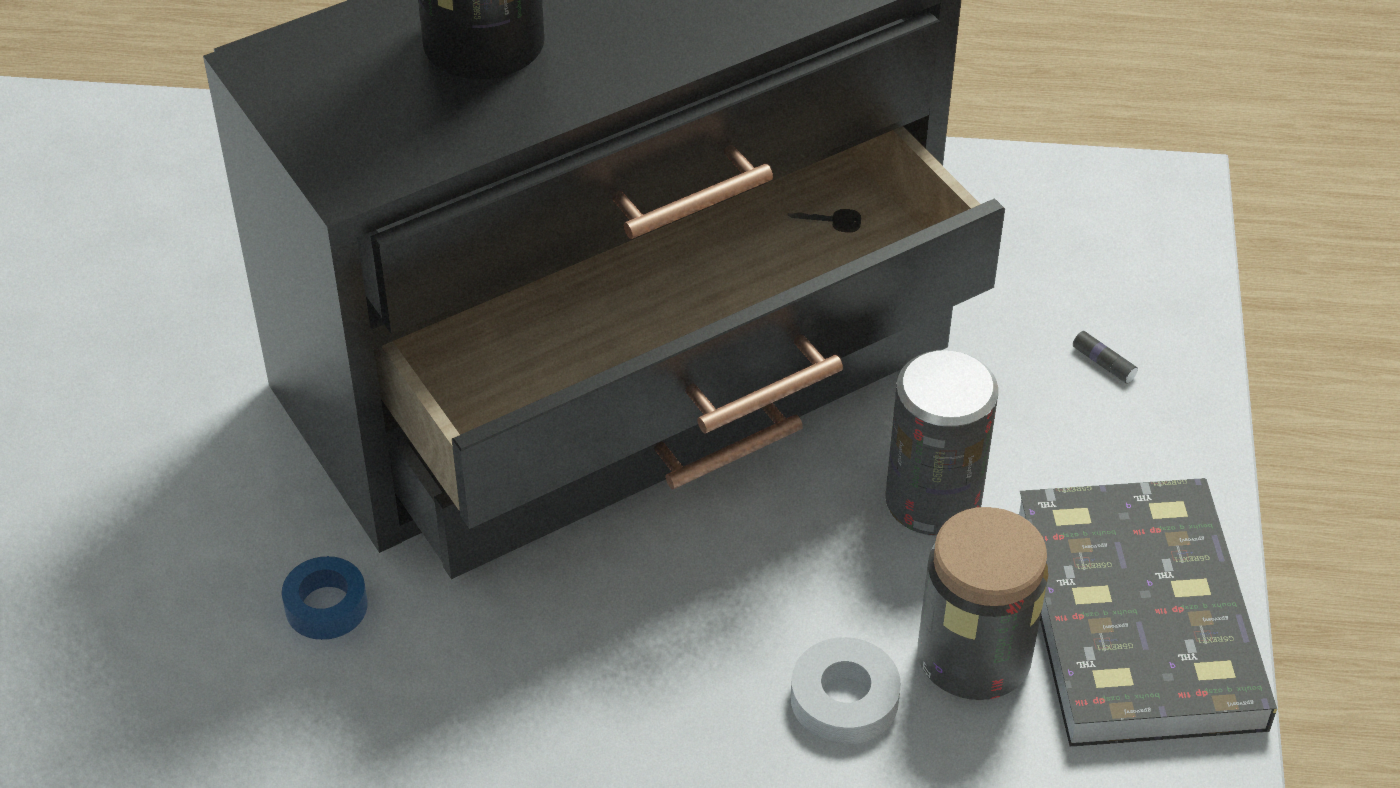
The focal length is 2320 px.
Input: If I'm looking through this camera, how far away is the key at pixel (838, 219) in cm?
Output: 161
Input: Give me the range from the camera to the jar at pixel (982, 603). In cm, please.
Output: 141
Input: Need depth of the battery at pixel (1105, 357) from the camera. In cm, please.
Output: 167
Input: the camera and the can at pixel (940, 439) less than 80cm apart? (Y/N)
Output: N
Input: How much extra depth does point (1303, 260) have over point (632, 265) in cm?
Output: 137
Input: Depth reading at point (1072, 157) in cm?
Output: 183
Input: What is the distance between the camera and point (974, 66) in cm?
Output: 321
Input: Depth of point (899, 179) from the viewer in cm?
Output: 161
